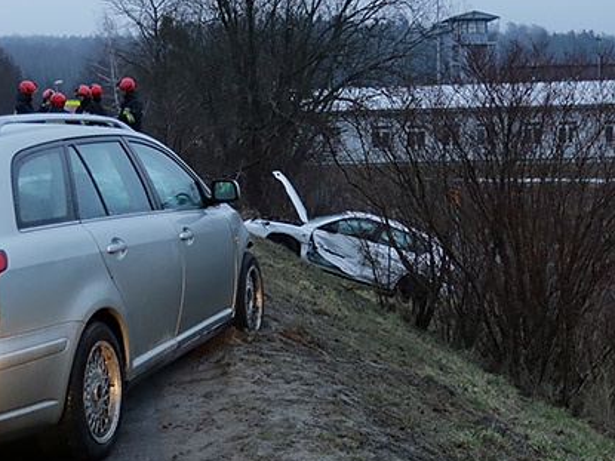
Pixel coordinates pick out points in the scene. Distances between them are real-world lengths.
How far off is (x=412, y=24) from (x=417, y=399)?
3145cm

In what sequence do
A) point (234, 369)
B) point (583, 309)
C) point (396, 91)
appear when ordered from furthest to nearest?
point (396, 91) → point (583, 309) → point (234, 369)

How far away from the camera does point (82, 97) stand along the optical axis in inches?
676

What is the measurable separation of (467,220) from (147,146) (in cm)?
775

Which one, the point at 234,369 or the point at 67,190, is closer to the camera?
the point at 67,190

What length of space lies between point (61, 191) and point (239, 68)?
110ft

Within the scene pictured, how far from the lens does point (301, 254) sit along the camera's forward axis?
66.5ft

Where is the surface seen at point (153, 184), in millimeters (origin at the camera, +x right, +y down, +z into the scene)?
(-933, -279, 6513)

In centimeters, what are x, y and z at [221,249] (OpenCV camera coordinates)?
(-57, 13, 717)

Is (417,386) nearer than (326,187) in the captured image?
Yes

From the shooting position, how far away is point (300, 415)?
6029mm

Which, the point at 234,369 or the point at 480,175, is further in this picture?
the point at 480,175

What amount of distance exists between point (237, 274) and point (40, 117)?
85.1 inches

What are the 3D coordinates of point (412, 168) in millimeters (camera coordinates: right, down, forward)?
(1376, -819, 14534)

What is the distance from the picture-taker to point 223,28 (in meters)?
39.5

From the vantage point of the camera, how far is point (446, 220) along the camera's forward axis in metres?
14.2

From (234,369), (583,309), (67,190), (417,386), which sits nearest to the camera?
(67,190)

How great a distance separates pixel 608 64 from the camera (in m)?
13.9

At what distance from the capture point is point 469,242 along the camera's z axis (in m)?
14.0

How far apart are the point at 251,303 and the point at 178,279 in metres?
1.94

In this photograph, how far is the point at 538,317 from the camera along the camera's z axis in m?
13.4

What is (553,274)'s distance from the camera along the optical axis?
1335 cm

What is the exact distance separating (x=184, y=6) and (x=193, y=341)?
35114mm
